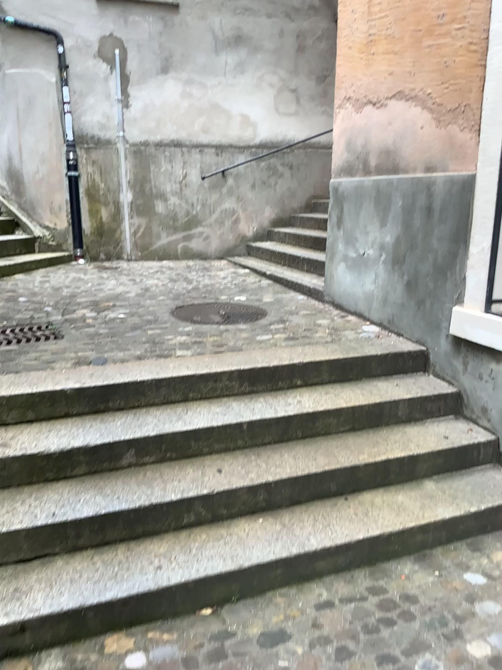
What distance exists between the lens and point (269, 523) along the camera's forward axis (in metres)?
2.42

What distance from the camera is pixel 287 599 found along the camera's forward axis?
2.17 meters

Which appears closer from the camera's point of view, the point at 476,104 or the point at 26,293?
the point at 476,104

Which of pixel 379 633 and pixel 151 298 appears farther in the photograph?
pixel 151 298

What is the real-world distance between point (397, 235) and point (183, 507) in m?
2.16

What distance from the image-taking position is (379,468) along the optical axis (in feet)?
8.81

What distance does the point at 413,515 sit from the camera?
2.51 metres

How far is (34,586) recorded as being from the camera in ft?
6.62

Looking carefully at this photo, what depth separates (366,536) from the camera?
2.34 meters

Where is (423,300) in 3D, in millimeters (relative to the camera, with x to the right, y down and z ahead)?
(1043, -160, 3352)

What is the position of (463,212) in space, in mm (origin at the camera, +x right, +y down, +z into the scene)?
(1125, -610, 2947)

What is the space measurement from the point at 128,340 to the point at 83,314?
86 cm

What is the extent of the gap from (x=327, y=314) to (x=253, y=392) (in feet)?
4.98

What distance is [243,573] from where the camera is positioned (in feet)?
7.00

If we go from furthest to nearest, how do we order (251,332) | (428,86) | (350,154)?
(350,154), (251,332), (428,86)

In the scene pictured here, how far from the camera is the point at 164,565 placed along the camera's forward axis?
2.13 meters

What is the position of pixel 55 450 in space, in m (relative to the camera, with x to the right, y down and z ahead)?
(-0.84, 0.53, 2.41)

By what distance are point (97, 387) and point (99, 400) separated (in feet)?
0.22

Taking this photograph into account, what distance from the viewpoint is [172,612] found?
2.05 metres

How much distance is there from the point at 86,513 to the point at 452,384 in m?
2.10

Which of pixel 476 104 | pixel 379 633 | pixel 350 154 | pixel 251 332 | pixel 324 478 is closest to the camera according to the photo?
pixel 379 633

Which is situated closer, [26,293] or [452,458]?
[452,458]

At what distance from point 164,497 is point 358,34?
10.5ft
